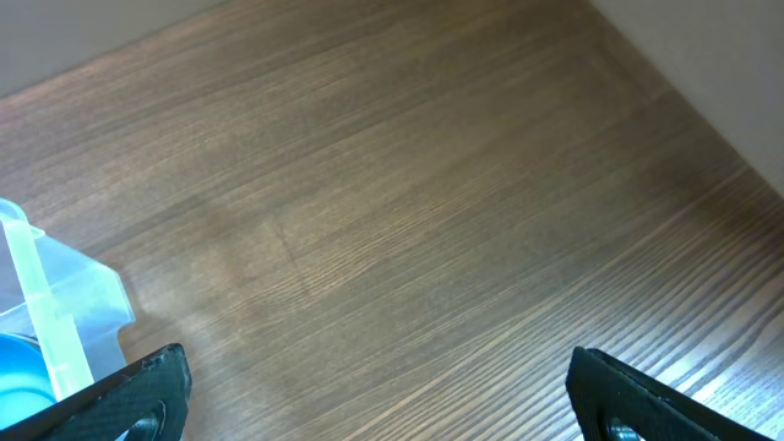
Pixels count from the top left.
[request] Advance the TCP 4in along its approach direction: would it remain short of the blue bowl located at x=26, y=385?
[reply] yes
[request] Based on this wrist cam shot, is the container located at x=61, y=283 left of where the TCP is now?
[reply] yes
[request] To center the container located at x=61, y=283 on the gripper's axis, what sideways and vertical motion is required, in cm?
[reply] 24.1cm left, 9.2cm down
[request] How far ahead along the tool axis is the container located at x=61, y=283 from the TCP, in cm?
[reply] 17.0cm
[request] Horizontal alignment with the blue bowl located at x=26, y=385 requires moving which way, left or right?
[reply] left
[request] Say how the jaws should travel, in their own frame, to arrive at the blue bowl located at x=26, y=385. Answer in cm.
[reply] 27.9cm left, 17.1cm down, 14.9cm forward
